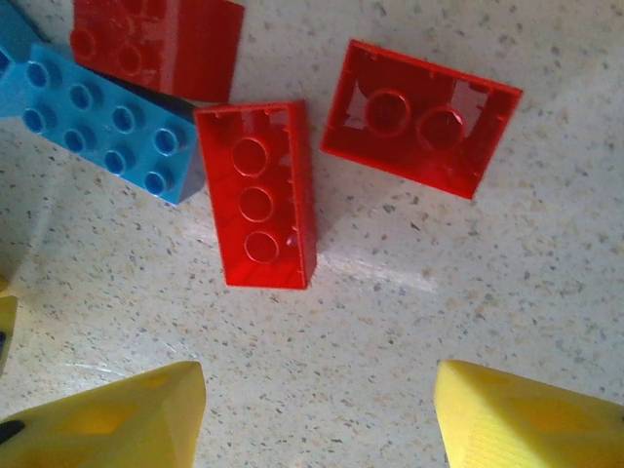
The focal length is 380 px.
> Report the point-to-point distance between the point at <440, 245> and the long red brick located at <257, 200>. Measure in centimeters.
7.0 cm
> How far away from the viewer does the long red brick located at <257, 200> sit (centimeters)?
13.0 cm
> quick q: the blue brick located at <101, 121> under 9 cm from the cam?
no
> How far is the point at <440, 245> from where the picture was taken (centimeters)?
14.4 cm
